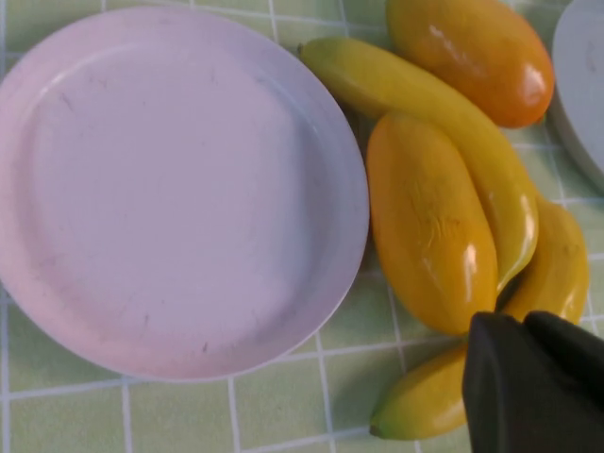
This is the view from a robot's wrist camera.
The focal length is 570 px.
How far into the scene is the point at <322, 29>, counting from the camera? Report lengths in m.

0.353

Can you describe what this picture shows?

A pale pink plate sits on a green tiled surface beside several yellow and orange fruits, with part of another dish at the upper right and dark gripper fingers at the lower right.

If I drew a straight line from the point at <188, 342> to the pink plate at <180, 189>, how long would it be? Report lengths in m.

0.077

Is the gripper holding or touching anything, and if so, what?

It seems to be at a yellow fruit, but a firm grip isn't clear.

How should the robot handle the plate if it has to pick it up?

Grip it gently by the rim and keep it level.

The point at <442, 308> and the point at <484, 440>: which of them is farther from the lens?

point at <442, 308>

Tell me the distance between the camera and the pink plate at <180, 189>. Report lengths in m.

0.289

